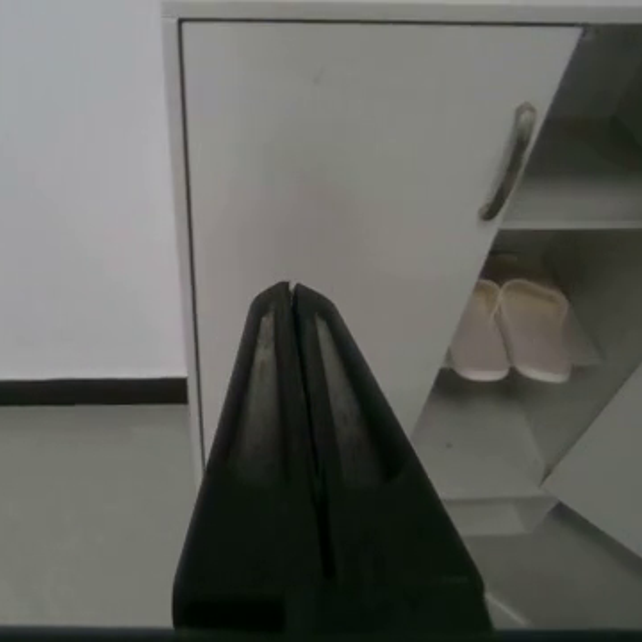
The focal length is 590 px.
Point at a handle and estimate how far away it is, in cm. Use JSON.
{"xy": [525, 113], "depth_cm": 36.2}
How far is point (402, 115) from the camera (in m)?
0.36
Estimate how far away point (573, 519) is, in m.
0.90
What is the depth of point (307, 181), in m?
0.39
